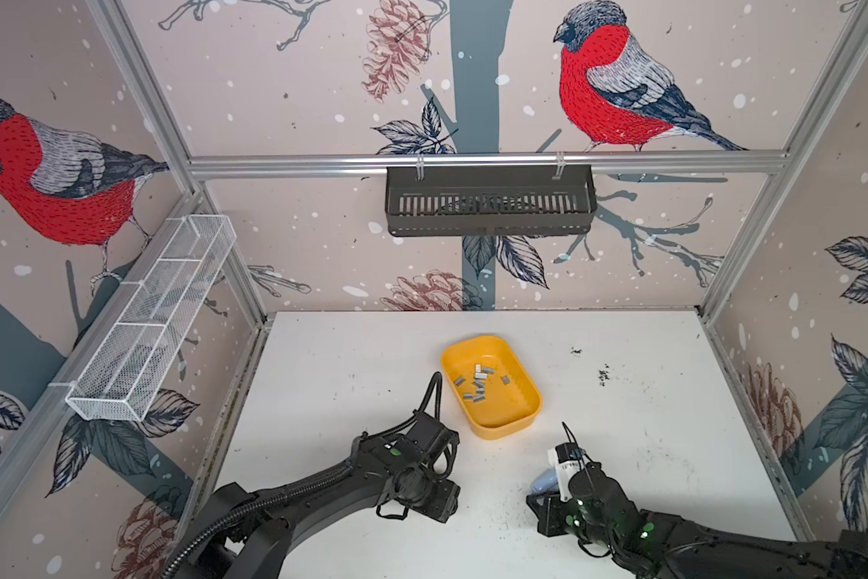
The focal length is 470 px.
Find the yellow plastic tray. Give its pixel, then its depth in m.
(494, 394), 1.076 m
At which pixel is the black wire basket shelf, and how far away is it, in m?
(438, 204), 1.080 m
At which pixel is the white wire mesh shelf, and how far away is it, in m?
(118, 377), 0.716 m
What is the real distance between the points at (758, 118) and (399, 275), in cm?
82.0
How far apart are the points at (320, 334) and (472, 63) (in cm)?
70.8
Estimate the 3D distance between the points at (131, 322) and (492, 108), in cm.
73.7
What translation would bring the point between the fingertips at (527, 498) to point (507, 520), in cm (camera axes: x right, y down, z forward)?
-3.3, 5.2, 3.3
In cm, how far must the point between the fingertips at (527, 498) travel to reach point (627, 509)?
22.8
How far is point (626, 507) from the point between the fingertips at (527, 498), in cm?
22.8
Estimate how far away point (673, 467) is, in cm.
96.0
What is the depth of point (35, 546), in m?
0.631
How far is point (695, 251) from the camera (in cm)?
113.8
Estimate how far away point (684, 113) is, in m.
0.898
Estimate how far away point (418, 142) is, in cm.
94.5
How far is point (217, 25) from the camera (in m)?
0.781
